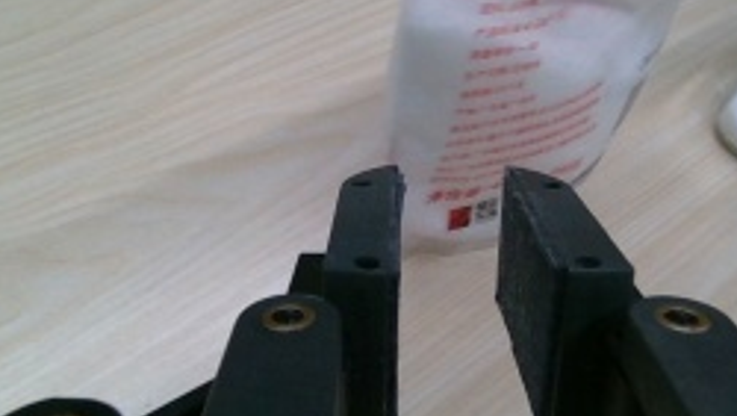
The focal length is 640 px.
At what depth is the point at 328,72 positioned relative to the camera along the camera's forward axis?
274mm

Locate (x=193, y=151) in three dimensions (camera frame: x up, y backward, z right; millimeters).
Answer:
(20, -241, -64)

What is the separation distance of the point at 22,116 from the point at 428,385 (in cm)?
17.7

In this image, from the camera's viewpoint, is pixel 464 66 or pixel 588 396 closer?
pixel 588 396

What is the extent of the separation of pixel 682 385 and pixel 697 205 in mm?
211

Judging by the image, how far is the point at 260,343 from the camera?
7.0 cm

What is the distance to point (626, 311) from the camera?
79 mm

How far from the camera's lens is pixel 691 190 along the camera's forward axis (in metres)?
0.251

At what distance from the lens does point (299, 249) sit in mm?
218

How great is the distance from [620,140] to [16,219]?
229mm

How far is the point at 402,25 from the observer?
13.7 centimetres

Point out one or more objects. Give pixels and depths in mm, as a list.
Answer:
- refill pouch (538, 33): 144 mm

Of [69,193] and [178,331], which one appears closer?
[178,331]

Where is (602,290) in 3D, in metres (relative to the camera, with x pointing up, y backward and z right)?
(-0.010, -0.079, 0.030)

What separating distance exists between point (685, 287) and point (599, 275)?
0.167 m

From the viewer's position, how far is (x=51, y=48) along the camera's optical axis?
26.8cm

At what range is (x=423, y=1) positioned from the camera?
131 mm

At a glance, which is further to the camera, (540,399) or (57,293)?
(57,293)
